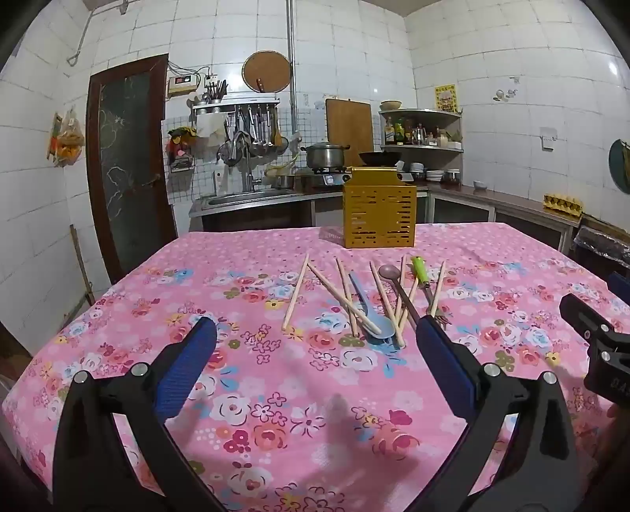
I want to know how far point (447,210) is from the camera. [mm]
I'd say 1489 millimetres.
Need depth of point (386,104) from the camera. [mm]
Around 1810 millimetres.
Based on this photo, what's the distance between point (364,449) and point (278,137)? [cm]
It comes to 171.4 centimetres.
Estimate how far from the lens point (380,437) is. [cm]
The camera is 13.2 centimetres from point (380,437).
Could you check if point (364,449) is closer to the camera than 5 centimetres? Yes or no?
no
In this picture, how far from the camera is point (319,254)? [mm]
It's about 478 millimetres away.
